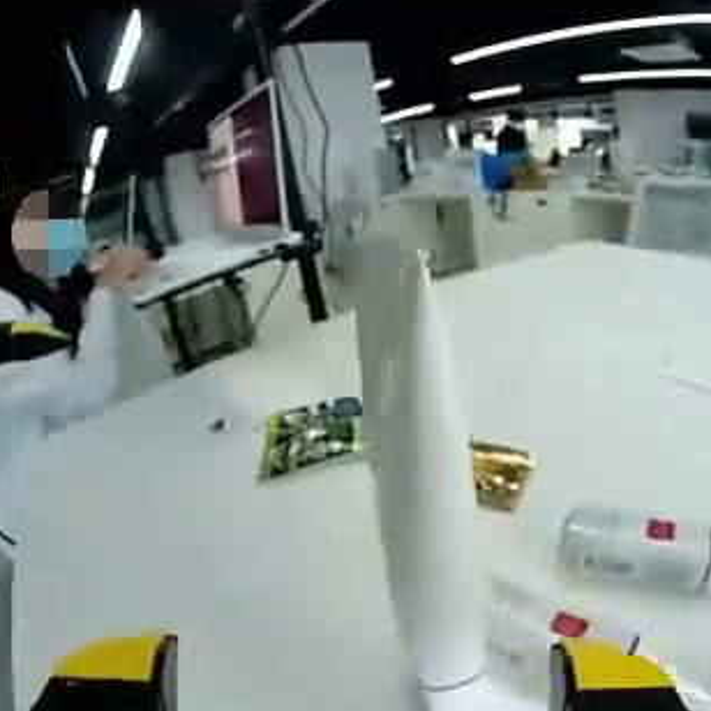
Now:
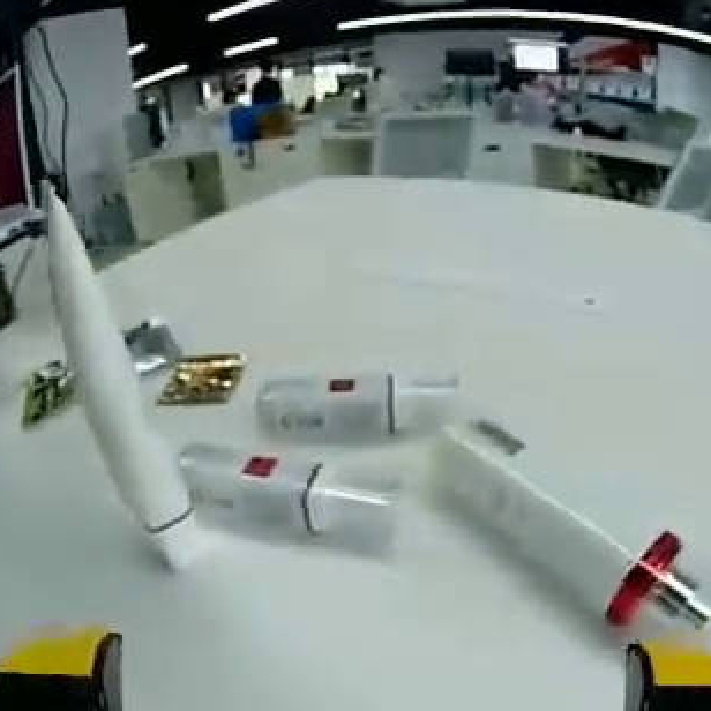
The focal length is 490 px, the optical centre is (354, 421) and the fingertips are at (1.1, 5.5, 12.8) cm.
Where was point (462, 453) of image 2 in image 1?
out of view
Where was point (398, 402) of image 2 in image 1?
out of view
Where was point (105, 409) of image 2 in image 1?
[425, 531]
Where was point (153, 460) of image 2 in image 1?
[464, 606]
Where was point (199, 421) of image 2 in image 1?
[485, 533]
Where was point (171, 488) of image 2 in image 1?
[471, 641]
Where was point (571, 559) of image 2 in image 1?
out of view
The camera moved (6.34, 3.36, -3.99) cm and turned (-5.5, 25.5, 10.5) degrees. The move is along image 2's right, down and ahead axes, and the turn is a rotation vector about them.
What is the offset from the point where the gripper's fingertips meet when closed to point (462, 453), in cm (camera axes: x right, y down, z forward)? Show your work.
Same point in image 1: out of view, so can't triangulate
Depth: about 23.4 cm
Right of the camera: about 5.3 cm
Down from the camera: about 1.6 cm
Offset = (right, down, depth) - fingertips = (5.3, 1.6, 23.4) - (1.1, 5.5, 12.8) = (4.2, -3.9, 10.6) cm
Between the fingers? no
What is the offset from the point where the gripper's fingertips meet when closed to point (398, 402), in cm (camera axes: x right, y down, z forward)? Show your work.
Same point in image 1: out of view, so can't triangulate
Depth: about 28.7 cm
Right of the camera = (x - centre x) * depth / focal length = (398 - 354) * 28.7 / 490 = 2.6 cm
Down from the camera = (y - centre y) * depth / focal length = (402 - 421) * 28.7 / 490 = -1.1 cm
Offset = (right, down, depth) - fingertips = (2.6, -1.1, 28.7) - (1.1, 5.5, 12.8) = (1.5, -6.6, 15.9) cm
Between the fingers? no
